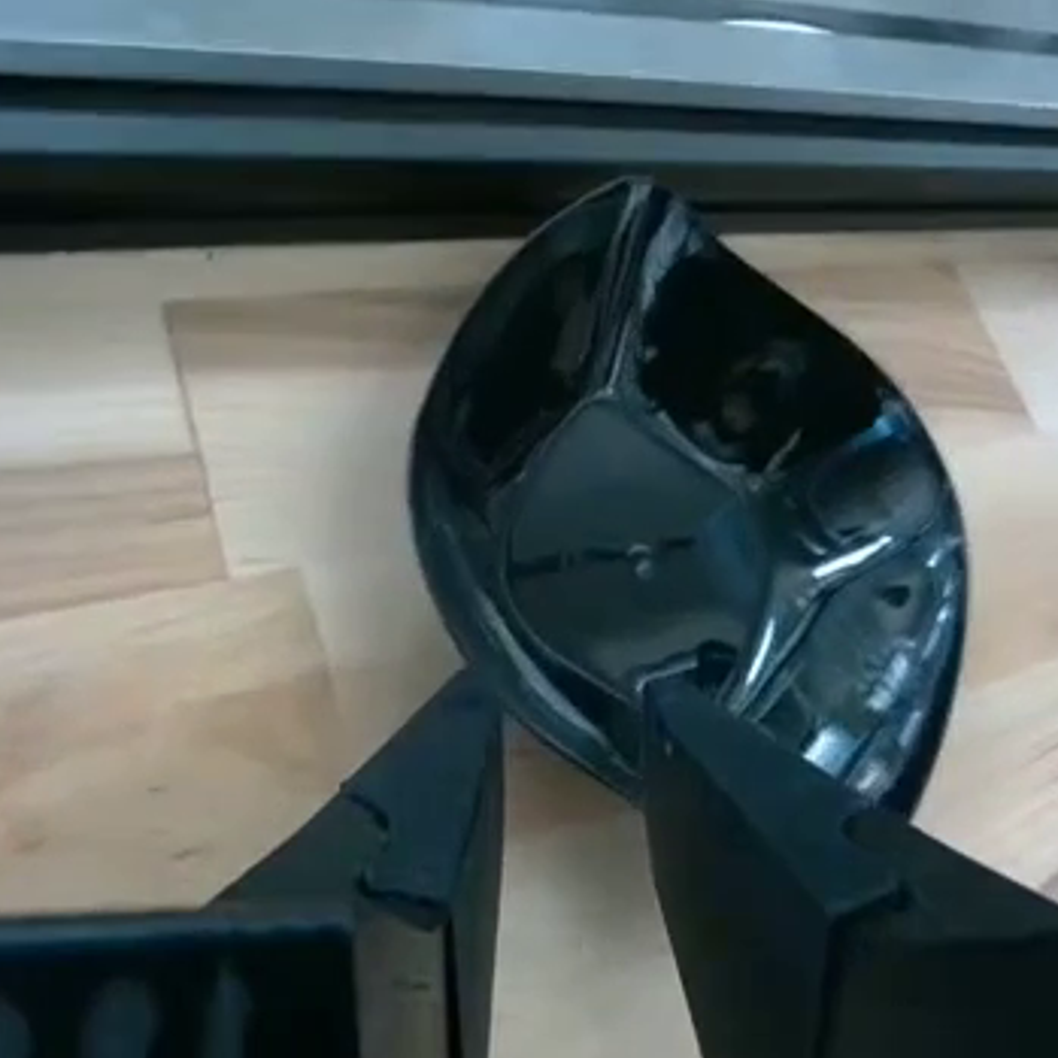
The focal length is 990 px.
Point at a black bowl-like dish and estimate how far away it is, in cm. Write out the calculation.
Location: (689, 519)
Edge pixels: (454, 340), (938, 739)
Apparent size = √((938 - 454)² + (739 - 340)²) = 627 px
Actual size ≈ 8.6 cm
Depth = focal length · actual size / apparent size = 990 · 8.6 / 627 = 13.6 cm
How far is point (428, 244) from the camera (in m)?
0.162
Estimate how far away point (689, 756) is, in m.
0.086
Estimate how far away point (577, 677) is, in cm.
12.9
